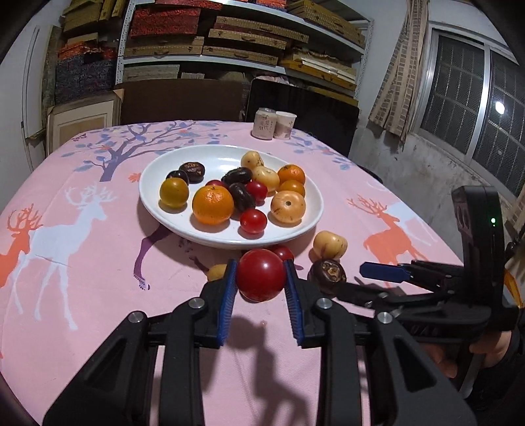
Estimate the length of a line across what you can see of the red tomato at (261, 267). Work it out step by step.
Real size ≈ 3.0 cm
Opposite edges: (261, 249), (261, 301)
Size in pixels = 301 - 249 = 52 px
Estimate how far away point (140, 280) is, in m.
0.16
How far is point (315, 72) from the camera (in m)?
1.20
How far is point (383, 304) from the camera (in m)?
0.12
